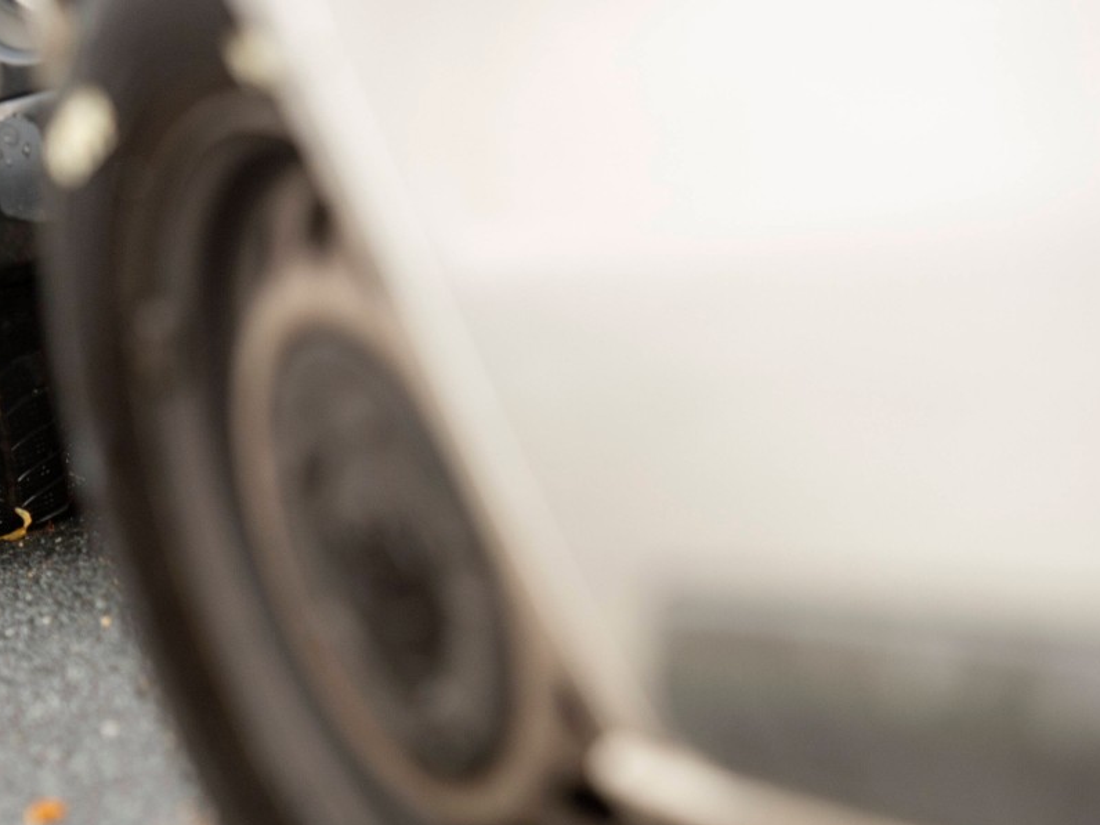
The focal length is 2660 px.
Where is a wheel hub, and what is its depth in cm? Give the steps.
Location: (390, 554)
Edges: (304, 332), (471, 777)
Span in the image = √((471 - 304)² + (777 - 332)²) = 475 px
Real span ≈ 22.4 cm
Depth = focal length × real span / span in the image = 2660 × 22.4 / 475 = 125.4 cm
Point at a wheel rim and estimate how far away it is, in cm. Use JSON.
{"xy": [351, 547], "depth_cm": 127.4}
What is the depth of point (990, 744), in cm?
96.2
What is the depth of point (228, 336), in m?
1.30
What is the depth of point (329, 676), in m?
1.32
